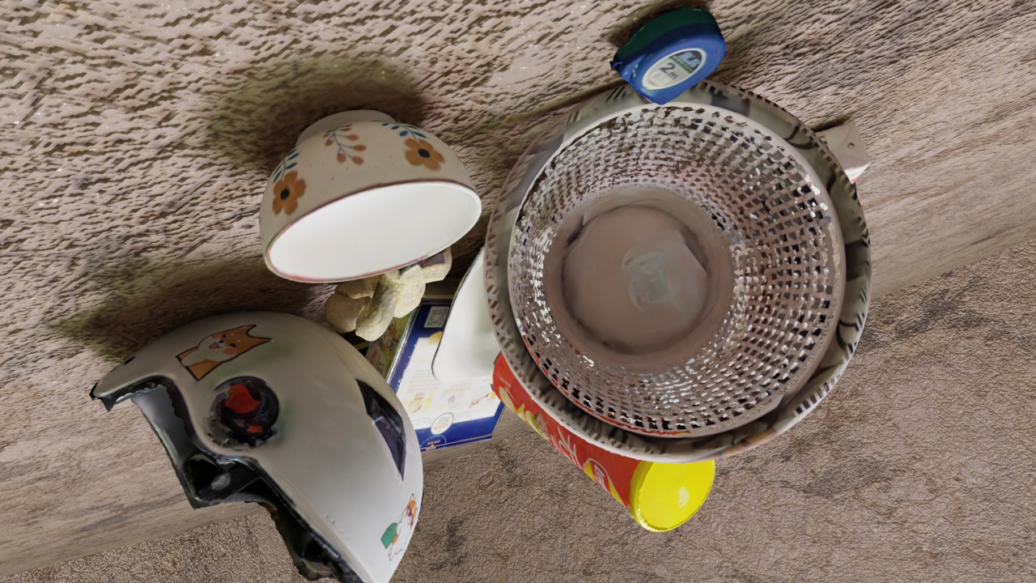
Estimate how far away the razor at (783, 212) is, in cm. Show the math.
Opposite edges: (707, 211), (860, 207)
Real size across the view ≈ 16.1 cm
Size in pixels = √((860 − 707)² + (211 − 207)²) = 153 px
Focal length ≈ 740 px
Depth = focal length × real size / size in pixels = 740 × 16.1 / 153 = 77.9 cm
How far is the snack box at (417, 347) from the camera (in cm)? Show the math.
Opposite edges: (430, 284), (487, 439)
Real size across the view ≈ 16.1 cm
Size in pixels = √((487 − 430)² + (439 − 284)²) = 165 px
Depth = focal length × real size / size in pixels = 740 × 16.1 / 165 = 72.2 cm
